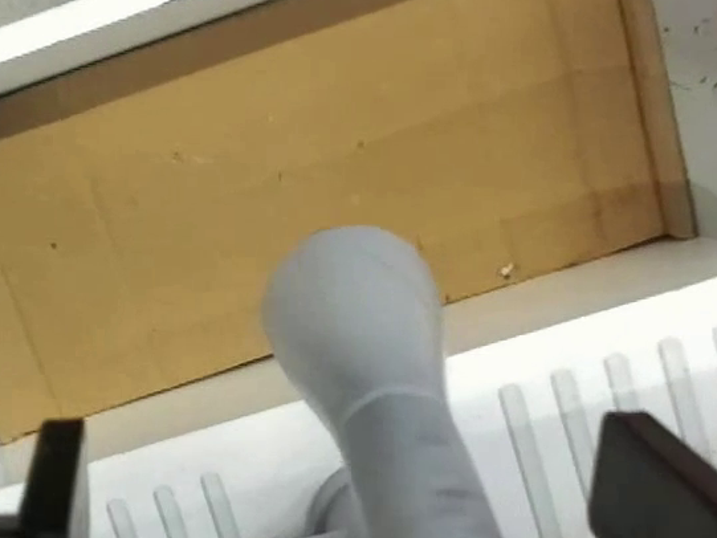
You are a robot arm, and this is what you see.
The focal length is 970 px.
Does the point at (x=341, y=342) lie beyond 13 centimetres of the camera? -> yes
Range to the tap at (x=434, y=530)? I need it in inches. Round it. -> 5 inches
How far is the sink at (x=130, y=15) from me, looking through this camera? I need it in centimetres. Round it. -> 35 centimetres
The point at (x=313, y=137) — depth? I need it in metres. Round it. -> 0.44 metres
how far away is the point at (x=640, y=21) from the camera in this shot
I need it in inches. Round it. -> 17 inches
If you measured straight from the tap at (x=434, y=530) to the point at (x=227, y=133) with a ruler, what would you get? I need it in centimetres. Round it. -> 33 centimetres
